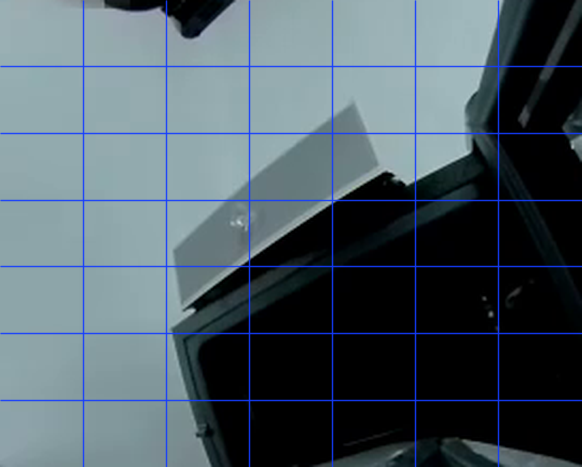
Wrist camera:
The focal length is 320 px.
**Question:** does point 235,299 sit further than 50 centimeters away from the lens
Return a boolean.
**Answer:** false

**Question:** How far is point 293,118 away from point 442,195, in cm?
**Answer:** around 58.4 centimeters

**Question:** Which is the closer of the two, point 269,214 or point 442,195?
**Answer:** point 442,195

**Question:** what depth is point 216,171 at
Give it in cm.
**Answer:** around 82.4 centimeters

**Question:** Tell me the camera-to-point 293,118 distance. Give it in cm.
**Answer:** around 73.0 centimeters

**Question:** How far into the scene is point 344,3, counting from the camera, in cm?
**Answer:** around 79.3 centimeters

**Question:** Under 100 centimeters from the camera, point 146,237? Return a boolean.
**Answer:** true

